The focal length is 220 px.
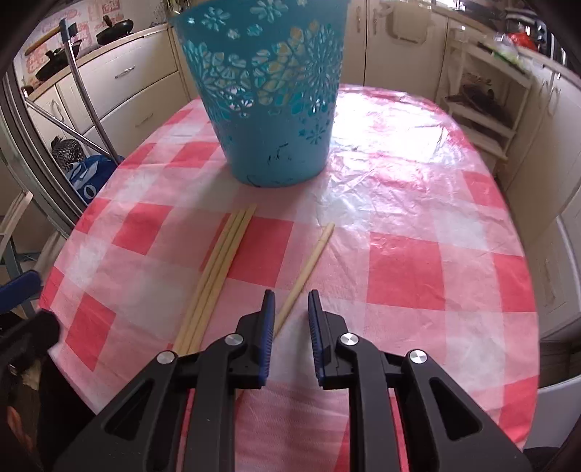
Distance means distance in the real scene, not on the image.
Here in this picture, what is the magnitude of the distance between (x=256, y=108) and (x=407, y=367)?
158 mm

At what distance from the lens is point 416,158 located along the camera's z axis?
0.669 feet

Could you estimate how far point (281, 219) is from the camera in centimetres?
16.9

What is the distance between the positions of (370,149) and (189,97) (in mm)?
1525

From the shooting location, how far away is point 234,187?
0.194 meters

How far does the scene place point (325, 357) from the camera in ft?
0.238

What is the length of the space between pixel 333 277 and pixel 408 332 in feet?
0.193

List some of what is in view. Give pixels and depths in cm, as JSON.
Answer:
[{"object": "single chopstick", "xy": [308, 261], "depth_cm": 14.6}, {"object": "blue basket", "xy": [268, 109], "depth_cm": 12.5}]

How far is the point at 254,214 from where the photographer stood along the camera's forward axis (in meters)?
0.173

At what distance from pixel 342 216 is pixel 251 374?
13.0 centimetres

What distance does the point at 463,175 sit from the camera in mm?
185

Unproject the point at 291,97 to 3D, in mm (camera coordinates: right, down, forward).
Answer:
(0, -93, 121)

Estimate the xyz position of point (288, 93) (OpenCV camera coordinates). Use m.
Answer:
(-0.002, -0.094, 0.118)

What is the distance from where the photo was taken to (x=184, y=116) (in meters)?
0.309

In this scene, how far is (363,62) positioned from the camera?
0.754m

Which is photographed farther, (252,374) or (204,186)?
(204,186)

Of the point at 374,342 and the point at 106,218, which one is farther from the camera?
the point at 106,218

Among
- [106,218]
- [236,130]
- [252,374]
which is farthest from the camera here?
[106,218]
